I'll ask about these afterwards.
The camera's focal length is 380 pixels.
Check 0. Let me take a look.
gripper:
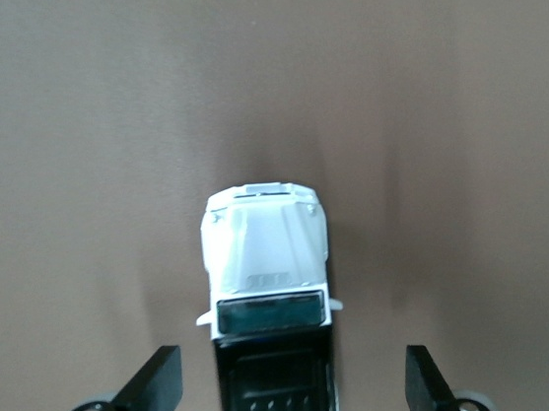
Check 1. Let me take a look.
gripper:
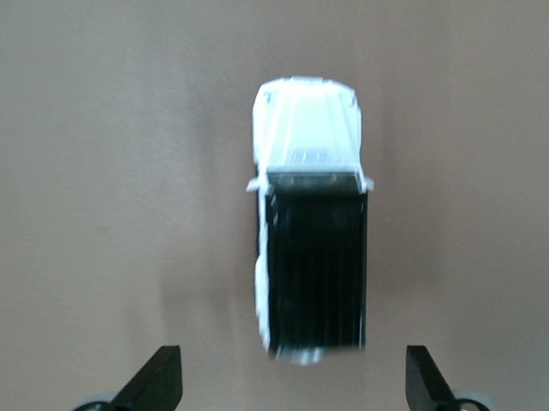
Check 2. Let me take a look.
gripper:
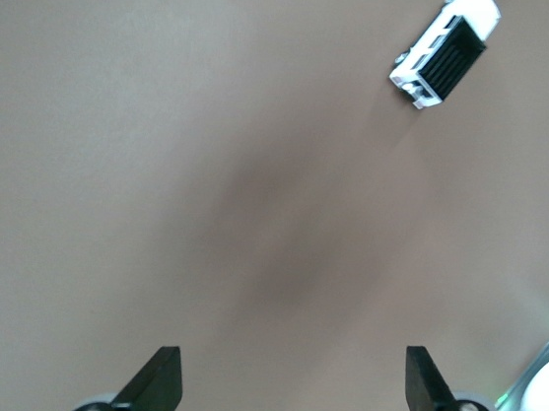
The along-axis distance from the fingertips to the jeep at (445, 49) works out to 19.4 cm.
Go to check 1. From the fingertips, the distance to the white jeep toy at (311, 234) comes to 5.7 cm.
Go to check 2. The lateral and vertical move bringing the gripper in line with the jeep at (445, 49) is 12.3 cm to the right and 18.8 cm up.
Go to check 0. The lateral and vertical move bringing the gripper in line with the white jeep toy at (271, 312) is 0.7 cm to the left and 2.6 cm up.
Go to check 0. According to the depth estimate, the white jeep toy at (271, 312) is 14.1 cm from the camera.
